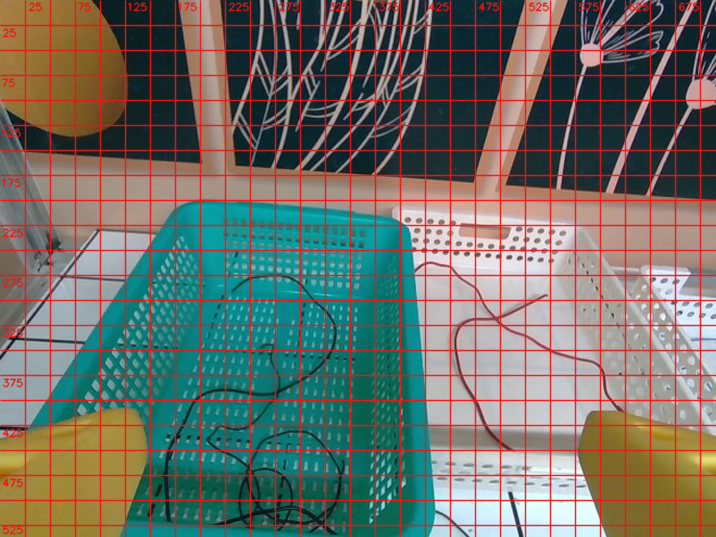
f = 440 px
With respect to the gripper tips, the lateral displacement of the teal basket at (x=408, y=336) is 42 mm to the right.
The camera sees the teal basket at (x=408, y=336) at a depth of 372 mm.
